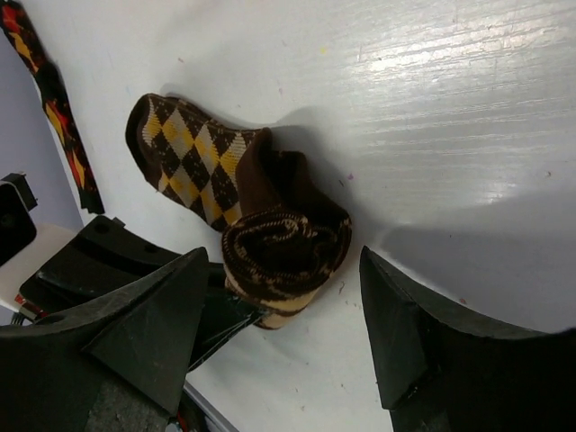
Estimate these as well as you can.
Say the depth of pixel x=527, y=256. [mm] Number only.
112

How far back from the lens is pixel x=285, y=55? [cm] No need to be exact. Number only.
16

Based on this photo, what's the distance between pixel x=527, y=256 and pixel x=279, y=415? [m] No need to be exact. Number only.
0.25

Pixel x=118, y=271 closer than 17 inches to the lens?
Yes.

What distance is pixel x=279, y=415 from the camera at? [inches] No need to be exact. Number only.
11

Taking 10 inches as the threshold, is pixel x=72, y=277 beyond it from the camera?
No.

